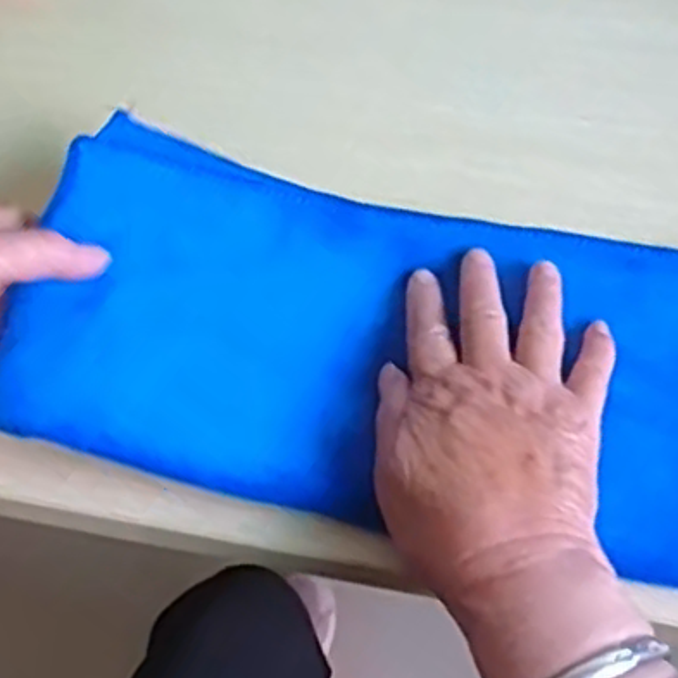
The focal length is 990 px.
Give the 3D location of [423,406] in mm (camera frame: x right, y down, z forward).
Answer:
(34, 27, 401)

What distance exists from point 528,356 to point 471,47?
0.26 m

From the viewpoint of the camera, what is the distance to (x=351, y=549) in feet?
1.34

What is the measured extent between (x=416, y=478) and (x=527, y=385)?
0.06 metres

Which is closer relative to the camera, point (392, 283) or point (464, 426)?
point (464, 426)

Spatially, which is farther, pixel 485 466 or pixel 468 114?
pixel 468 114

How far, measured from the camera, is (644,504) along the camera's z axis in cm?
39.2

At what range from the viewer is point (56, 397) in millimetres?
409

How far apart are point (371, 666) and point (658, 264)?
0.81 m

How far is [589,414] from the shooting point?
397mm

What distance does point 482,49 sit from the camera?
59.3 centimetres

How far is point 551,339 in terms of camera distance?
0.42 meters

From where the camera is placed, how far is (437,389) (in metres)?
0.40

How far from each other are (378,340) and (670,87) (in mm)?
245

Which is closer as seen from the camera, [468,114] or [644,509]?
[644,509]

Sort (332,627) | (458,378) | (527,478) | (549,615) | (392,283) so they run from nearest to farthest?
(549,615)
(527,478)
(458,378)
(392,283)
(332,627)

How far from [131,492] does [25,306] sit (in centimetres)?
9.1

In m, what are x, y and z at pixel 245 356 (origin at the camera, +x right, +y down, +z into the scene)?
(-0.041, 0.008, 0.439)

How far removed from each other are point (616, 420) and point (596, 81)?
0.24m

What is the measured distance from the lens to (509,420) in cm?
38.3

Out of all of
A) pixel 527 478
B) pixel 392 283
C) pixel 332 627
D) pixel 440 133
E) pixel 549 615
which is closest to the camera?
pixel 549 615

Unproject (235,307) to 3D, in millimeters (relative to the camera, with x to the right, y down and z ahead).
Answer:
(-47, -14, 450)

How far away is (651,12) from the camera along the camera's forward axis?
1.942ft
